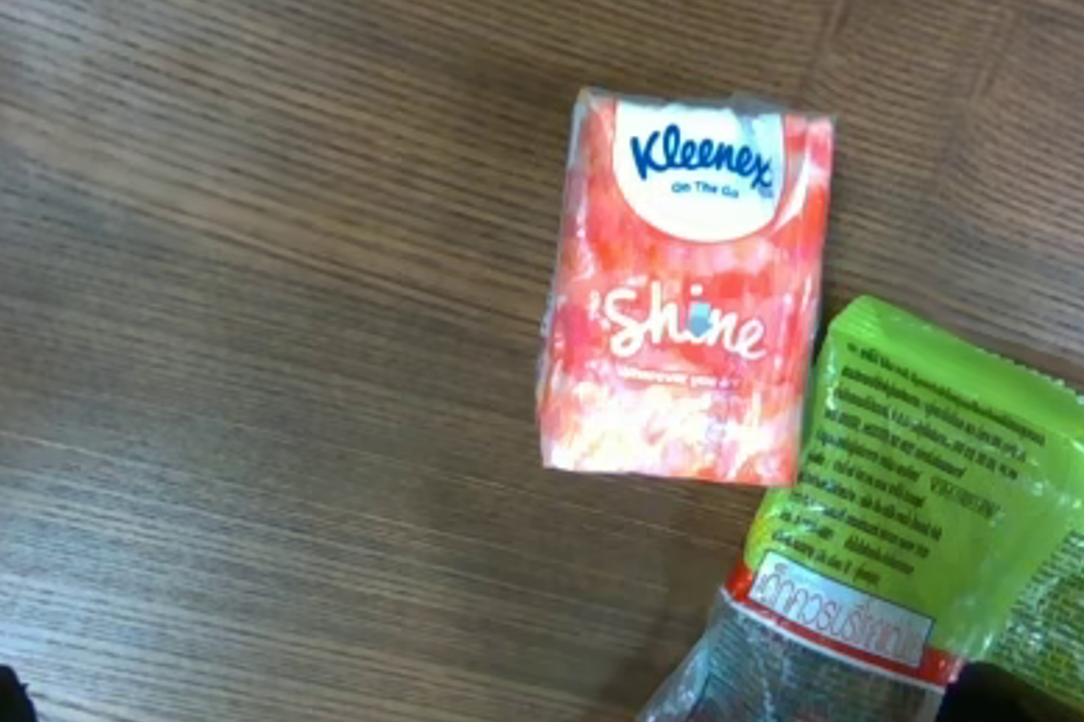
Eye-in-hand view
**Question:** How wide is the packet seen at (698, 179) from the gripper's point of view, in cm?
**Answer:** Roughly 5.1 cm.

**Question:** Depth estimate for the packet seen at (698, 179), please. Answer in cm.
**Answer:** That's 17.0 cm.

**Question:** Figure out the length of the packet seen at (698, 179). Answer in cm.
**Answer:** It comes to about 7.2 cm.

